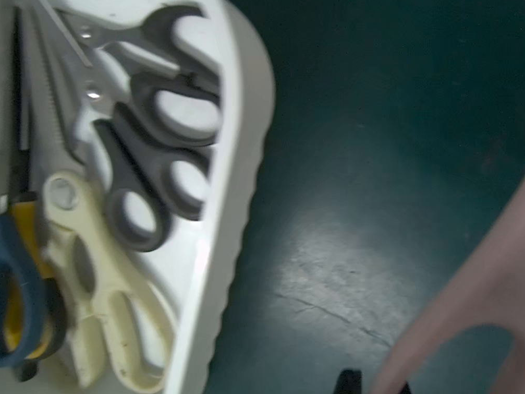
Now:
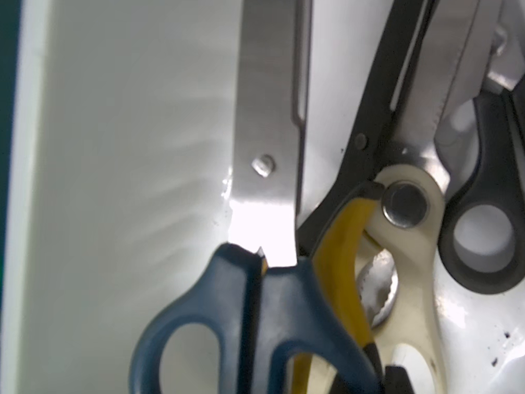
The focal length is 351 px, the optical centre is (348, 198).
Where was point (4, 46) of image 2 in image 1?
out of view
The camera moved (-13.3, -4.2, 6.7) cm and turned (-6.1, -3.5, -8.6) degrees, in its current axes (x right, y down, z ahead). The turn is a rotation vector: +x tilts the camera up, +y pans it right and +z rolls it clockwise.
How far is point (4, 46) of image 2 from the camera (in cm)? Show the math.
Same point in image 1: out of view, so can't triangulate
Estimated depth ≈ 14.5 cm
